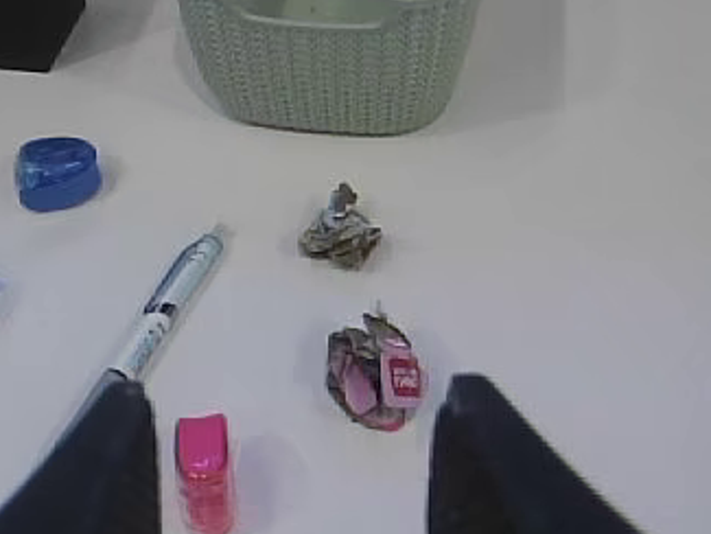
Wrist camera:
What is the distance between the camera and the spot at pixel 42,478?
around 9.5cm
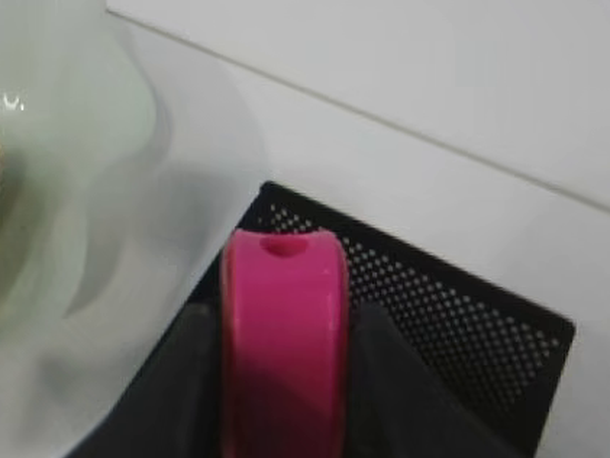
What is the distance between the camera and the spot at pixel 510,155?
around 30.5cm
